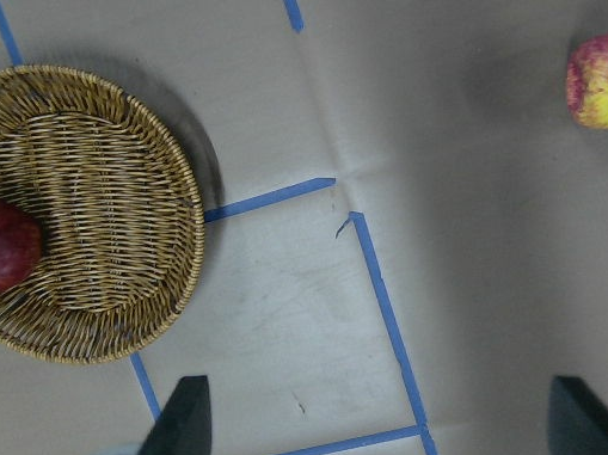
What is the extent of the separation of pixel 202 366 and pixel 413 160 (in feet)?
0.873

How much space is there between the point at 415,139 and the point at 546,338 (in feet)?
0.663

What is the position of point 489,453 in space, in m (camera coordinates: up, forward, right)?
(-0.202, 0.497, 0.165)

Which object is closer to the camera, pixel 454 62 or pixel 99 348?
pixel 454 62

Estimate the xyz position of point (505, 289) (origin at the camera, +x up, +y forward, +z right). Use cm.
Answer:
(-5.2, 45.9, 16.8)

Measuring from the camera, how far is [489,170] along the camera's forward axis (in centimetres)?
43.6

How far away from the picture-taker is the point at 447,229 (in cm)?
45.4

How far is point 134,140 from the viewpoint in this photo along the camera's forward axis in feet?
1.523

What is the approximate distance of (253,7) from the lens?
0.433 meters

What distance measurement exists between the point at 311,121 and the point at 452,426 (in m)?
0.296

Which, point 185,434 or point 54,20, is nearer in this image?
point 185,434

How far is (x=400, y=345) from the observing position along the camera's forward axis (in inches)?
19.09

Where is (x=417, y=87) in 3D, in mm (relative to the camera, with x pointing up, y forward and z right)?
(109, 429, 89)

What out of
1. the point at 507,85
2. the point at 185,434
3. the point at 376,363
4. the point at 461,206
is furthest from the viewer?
the point at 376,363

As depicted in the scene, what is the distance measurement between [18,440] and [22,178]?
26.7cm

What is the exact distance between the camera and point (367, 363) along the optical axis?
493 mm

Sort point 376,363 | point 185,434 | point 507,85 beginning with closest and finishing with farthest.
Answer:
point 185,434 < point 507,85 < point 376,363

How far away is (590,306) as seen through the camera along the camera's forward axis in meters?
0.451

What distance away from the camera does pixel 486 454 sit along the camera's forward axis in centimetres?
49.8

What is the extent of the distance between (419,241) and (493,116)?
0.381ft

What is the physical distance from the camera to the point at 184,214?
46.6 centimetres

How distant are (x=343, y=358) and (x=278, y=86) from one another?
0.241m

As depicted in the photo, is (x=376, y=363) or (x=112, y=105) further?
(x=376, y=363)
